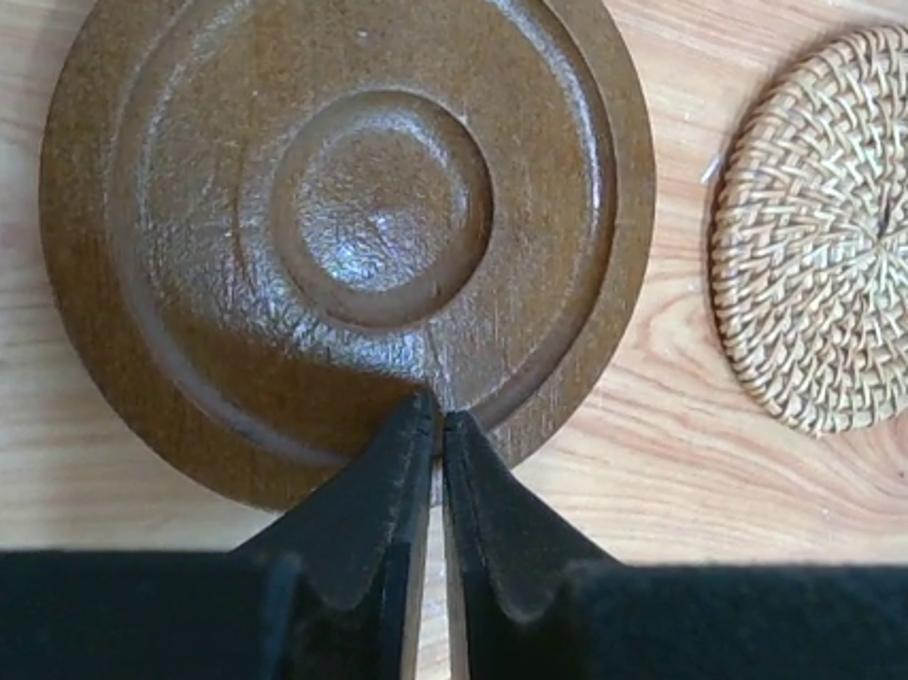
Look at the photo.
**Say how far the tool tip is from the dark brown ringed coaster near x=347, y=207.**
4.1 cm.

